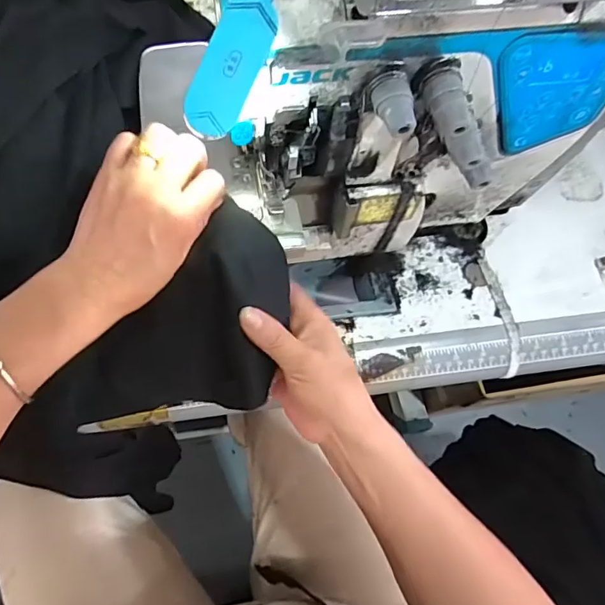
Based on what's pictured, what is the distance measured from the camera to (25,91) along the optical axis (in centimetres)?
34.0

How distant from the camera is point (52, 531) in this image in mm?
474

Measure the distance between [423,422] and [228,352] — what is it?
84.4 cm

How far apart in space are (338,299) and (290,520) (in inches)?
9.31

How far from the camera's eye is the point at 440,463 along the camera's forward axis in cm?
77.8

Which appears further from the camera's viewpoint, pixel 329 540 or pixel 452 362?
pixel 329 540

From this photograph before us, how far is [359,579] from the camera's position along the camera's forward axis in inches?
20.33

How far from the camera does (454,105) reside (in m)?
0.28

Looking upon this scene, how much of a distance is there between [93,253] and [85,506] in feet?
1.10

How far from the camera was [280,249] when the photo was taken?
13.83 inches

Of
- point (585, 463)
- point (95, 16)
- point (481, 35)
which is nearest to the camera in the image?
point (481, 35)

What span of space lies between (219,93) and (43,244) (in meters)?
0.20

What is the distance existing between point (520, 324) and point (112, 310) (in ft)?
1.18

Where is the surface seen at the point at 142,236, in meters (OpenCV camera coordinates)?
(-0.096, -0.040, 0.272)

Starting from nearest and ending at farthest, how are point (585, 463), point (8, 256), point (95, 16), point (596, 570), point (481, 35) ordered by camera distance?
point (481, 35)
point (8, 256)
point (95, 16)
point (596, 570)
point (585, 463)

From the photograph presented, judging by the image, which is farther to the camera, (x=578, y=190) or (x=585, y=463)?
(x=585, y=463)

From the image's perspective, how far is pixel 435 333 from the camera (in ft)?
1.50

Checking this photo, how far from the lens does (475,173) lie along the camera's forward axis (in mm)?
342

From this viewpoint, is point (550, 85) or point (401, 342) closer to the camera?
point (550, 85)

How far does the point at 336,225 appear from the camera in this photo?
404mm

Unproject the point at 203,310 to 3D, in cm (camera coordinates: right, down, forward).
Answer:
(-7.6, 0.4, 35.5)

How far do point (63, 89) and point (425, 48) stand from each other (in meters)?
0.28

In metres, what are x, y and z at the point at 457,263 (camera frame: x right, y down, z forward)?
(0.142, -0.042, 0.485)
